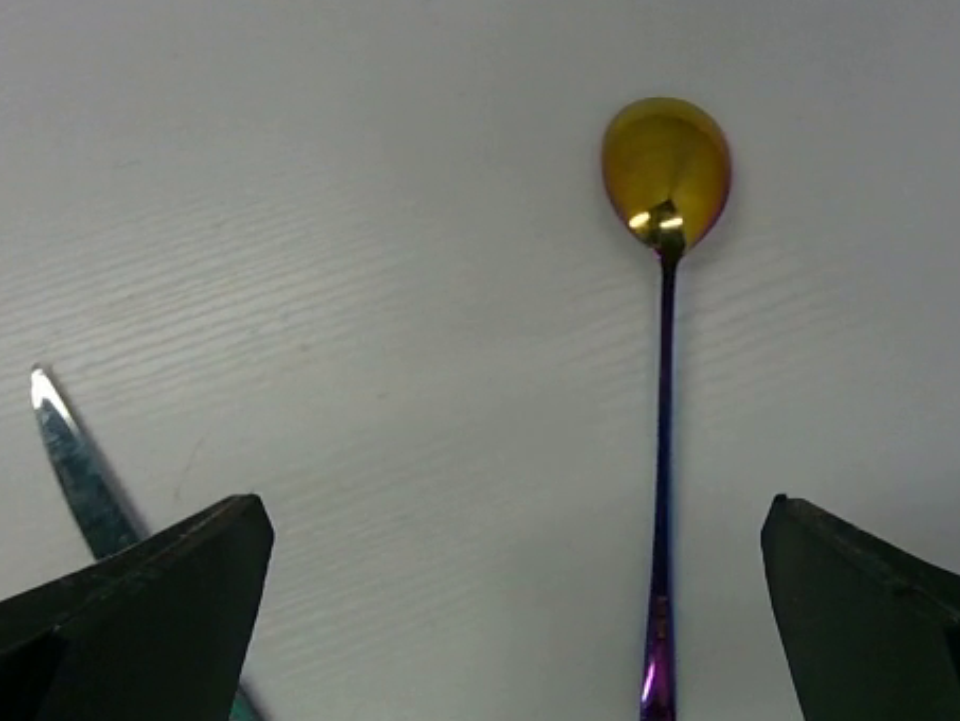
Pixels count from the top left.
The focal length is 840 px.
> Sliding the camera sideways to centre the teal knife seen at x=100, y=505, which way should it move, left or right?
left
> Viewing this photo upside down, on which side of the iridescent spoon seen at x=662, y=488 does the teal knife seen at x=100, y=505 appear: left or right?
right
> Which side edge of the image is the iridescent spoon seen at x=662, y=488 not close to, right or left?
left
